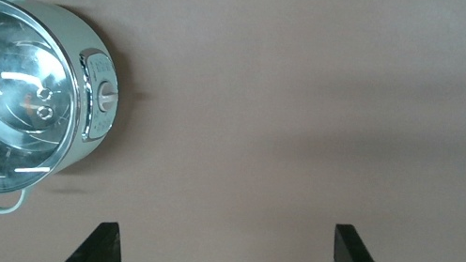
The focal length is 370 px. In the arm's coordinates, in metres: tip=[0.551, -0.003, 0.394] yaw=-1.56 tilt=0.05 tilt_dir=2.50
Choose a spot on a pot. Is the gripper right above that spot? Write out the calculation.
Pot: at (33, 81)
Spot straight below the gripper: (251, 113)
Offset right in the image ~ -0.296 m
Offset up in the image ~ 0.059 m
Image right, in the arm's axes = (cos(yaw), sin(yaw)) = (cos(-1.56), sin(-1.56)) = (0.011, -1.000)
Image up, in the arm's axes = (-sin(yaw), cos(yaw)) = (1.000, 0.011)
Move = offset right * image right + offset up * image up = -0.296 * (0.011, -1.000) + 0.059 * (1.000, 0.011) = (0.056, 0.297) m
Goal = tip + move = (0.551, -0.003) + (0.056, 0.297) = (0.607, 0.294) m
Length of the move = sqrt(0.056**2 + 0.297**2) = 0.302 m
Lined up (within 0.02 m)? 0.302 >= 0.02, so no
